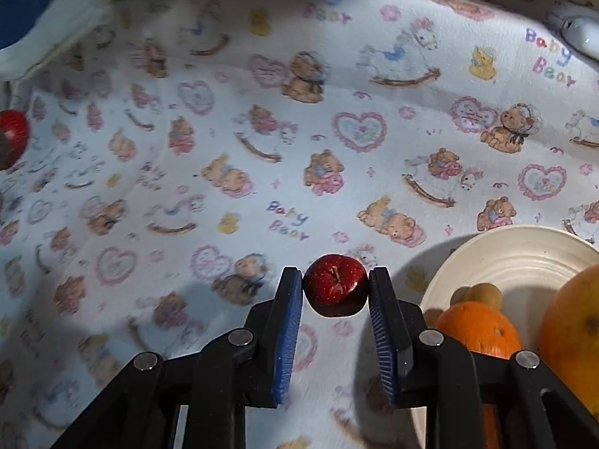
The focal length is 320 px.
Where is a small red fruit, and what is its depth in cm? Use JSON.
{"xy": [336, 283], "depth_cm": 11.7}
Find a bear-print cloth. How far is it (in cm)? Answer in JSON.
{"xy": [206, 149], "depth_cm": 25.2}
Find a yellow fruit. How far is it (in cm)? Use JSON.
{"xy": [588, 344], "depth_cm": 10.0}
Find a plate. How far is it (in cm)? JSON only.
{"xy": [527, 262], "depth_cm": 18.6}
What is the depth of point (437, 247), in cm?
21.0
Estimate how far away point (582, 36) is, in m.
0.119
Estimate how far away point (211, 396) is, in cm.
5.6
